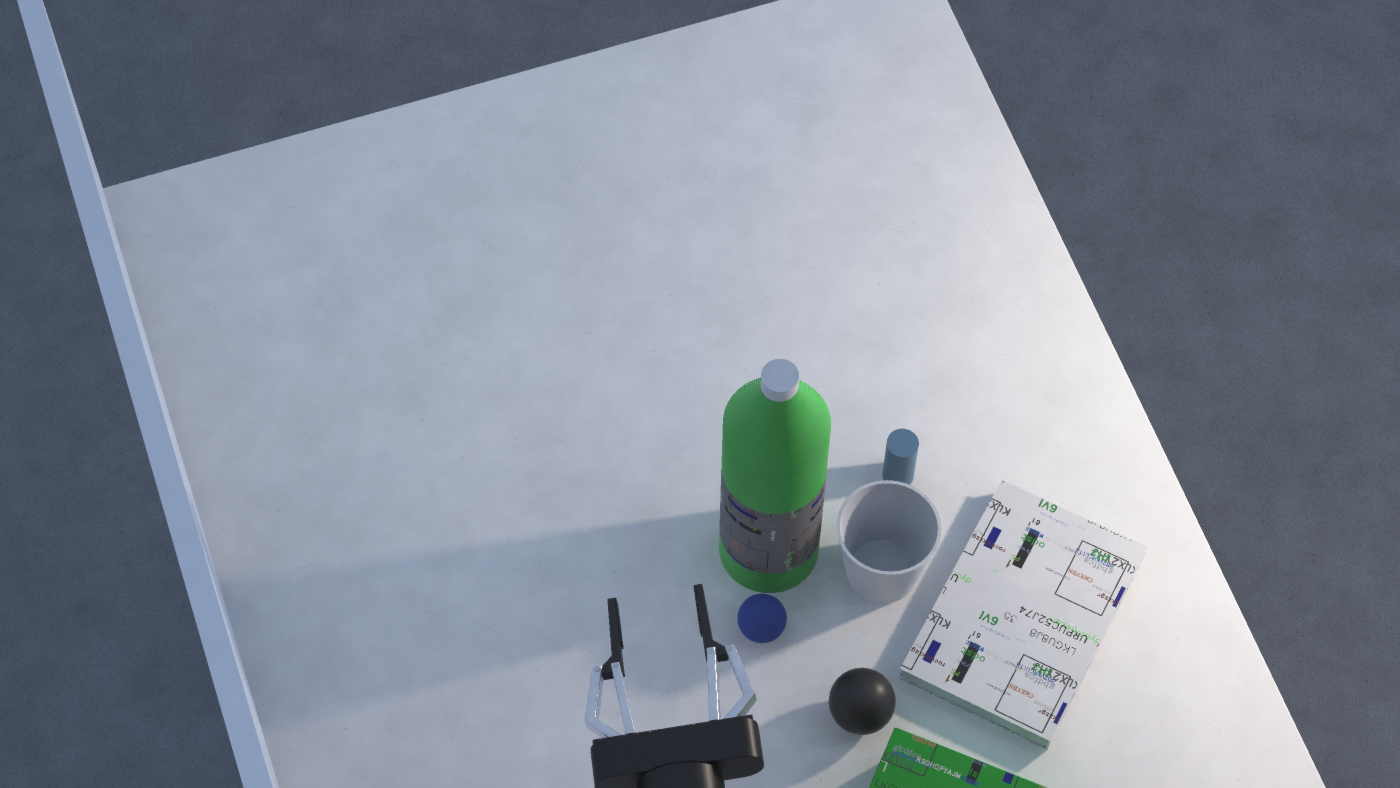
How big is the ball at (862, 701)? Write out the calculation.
Actual size ≈ 5.5 cm
Edge pixels: (862, 668), (862, 734)
Apparent size = 734 - 668 = 66 px
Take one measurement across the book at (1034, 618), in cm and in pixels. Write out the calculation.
Actual size ≈ 14.1 cm
Edge pixels: (950, 576), (1097, 650)
Apparent size = √((1097 - 950)² + (650 - 576)²) = 165 px
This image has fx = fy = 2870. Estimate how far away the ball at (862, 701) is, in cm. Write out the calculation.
Distance from the camera = focal length · actual size / apparent size = 2870 · 5.5 / 66 = 239.2 cm
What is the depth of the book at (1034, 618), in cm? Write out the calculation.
Distance from the camera = focal length · actual size / apparent size = 2870 · 14.1 / 165 = 245.3 cm
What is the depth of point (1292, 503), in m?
3.47
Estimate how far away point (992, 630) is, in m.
2.47
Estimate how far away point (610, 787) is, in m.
2.22
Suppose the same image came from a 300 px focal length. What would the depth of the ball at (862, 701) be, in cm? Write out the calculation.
Distance from the camera = focal length · actual size / apparent size = 300 · 5.5 / 66 = 25.0 cm
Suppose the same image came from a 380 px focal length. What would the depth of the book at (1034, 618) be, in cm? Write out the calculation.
Distance from the camera = focal length · actual size / apparent size = 380 · 14.1 / 165 = 32.5 cm
